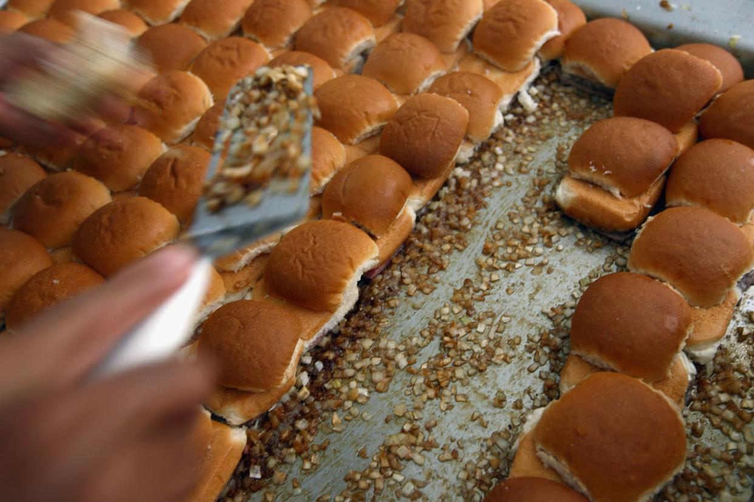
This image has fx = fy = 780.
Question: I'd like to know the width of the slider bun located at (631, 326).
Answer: 6.0 cm, roughly.

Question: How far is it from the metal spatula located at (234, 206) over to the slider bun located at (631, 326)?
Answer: Around 24.9 cm, point to point.

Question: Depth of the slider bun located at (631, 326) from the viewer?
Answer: Its depth is about 46.8 cm.

